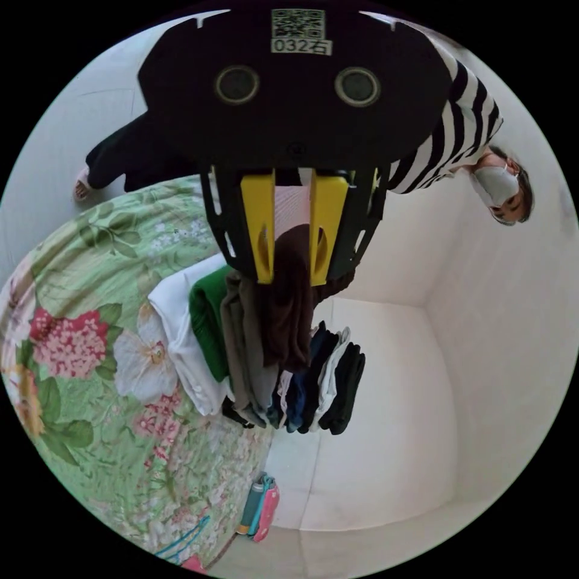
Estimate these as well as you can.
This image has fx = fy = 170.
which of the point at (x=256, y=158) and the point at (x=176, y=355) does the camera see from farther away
point at (x=176, y=355)
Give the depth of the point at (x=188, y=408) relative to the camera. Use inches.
6.1
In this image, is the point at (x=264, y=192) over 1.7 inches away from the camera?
yes
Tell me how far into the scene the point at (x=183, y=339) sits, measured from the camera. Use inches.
4.9
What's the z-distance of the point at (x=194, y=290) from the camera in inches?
5.1
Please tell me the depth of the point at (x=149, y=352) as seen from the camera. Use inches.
4.6
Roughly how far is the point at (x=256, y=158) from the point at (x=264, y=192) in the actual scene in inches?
0.7
